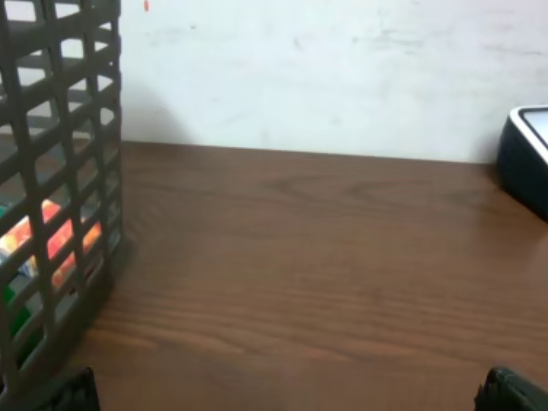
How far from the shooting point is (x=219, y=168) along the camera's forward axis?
57.2 cm

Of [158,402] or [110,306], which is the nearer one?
[158,402]

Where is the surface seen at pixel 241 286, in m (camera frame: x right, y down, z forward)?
(-0.026, 0.065, 0.378)

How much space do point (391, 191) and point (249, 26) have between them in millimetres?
249

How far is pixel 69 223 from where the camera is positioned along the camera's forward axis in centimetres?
29.2

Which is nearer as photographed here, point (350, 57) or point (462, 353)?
point (462, 353)

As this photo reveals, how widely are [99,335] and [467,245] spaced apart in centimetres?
32.6

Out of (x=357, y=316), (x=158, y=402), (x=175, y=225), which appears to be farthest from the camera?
(x=175, y=225)

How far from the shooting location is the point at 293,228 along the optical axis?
45.9cm

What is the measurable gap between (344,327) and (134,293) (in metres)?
0.16

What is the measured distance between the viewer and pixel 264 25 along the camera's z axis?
21.72 inches

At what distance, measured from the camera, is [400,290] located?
0.38 meters

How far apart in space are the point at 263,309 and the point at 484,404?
272 millimetres

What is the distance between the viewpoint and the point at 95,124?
29.2 centimetres

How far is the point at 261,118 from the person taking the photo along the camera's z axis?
0.61 metres

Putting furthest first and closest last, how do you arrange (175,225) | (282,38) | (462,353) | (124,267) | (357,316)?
(282,38), (175,225), (124,267), (357,316), (462,353)

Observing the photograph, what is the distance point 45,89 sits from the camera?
227 millimetres

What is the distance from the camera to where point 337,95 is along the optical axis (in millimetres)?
584

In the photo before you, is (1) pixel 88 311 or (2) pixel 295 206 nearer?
(1) pixel 88 311

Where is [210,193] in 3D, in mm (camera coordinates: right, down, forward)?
(-68, -13, 515)

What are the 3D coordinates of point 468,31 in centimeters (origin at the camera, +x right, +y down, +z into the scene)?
(21.9, -19.6, 53.4)

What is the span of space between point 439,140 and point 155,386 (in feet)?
1.52

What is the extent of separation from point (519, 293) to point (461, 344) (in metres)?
0.09
